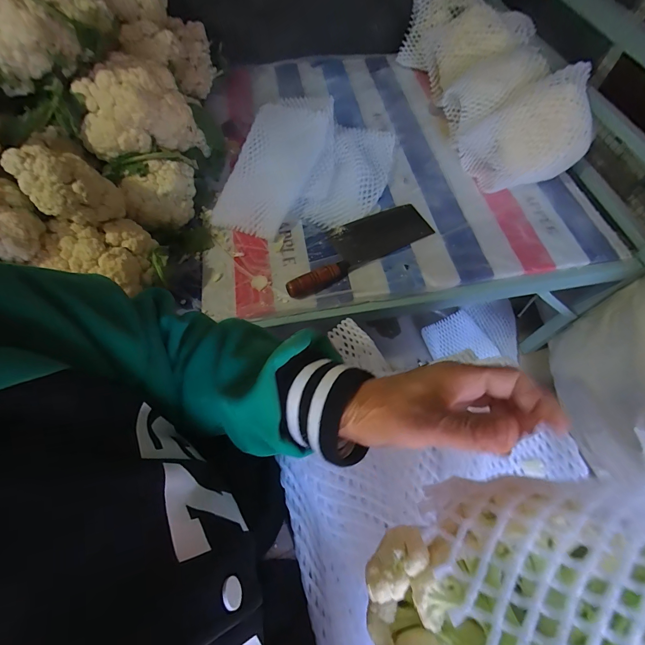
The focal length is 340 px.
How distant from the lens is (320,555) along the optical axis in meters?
0.323

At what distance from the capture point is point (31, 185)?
0.408m

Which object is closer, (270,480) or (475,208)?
(270,480)

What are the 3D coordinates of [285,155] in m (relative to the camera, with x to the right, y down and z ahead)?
(-0.071, -0.318, 0.653)

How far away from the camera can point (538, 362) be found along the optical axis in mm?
939

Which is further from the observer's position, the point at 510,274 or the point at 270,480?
the point at 510,274

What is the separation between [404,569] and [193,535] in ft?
0.411

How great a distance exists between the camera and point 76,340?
0.636 ft

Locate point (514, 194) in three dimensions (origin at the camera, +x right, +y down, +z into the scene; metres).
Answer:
(0.371, -0.247, 0.660)

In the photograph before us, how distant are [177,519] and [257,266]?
421 millimetres

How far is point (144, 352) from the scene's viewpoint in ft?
0.827

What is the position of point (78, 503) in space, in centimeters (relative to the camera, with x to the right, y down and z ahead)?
(-11.1, 8.2, 15.5)

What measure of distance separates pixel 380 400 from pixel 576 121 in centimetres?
68.2

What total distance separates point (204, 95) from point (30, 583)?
856 mm

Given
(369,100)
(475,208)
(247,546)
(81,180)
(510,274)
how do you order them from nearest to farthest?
(247,546) < (81,180) < (510,274) < (475,208) < (369,100)

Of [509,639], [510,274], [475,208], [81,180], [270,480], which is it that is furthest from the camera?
[475,208]

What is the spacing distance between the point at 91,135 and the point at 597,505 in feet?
2.259

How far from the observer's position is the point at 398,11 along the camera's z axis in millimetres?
858

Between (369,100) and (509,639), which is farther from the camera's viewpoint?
(369,100)

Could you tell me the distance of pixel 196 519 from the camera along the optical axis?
21.7 cm

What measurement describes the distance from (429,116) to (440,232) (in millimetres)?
354

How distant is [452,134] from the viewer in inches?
28.03

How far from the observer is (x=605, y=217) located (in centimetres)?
67.5
